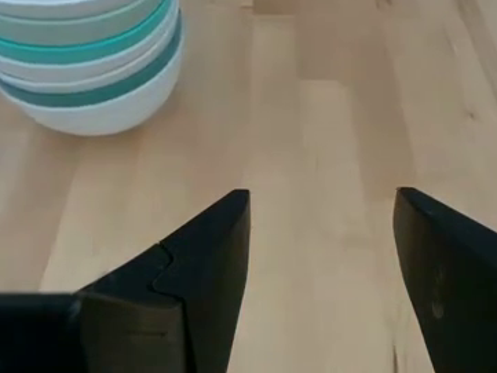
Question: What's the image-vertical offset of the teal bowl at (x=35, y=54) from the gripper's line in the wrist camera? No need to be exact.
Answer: Up 1 centimeter.

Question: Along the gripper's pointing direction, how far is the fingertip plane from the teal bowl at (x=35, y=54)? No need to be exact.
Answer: 17 centimeters.

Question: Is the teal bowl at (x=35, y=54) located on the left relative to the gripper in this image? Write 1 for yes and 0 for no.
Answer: 1

